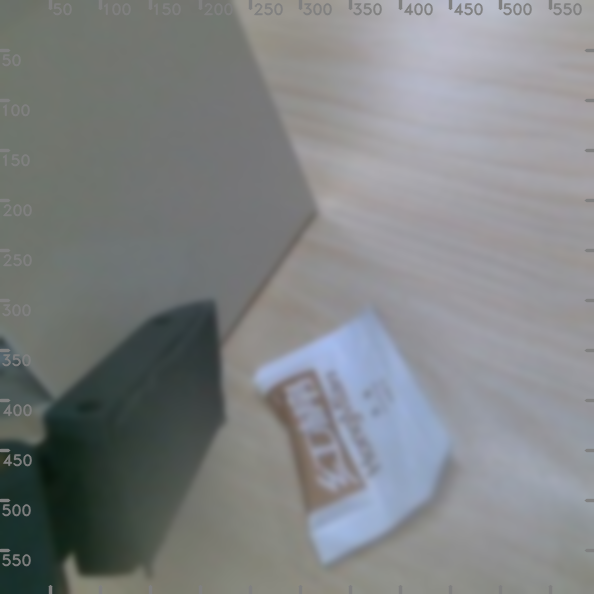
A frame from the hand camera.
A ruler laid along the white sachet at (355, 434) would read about 0.068 meters.
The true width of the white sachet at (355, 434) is 0.046 meters.
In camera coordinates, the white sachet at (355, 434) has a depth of 0.174 meters.
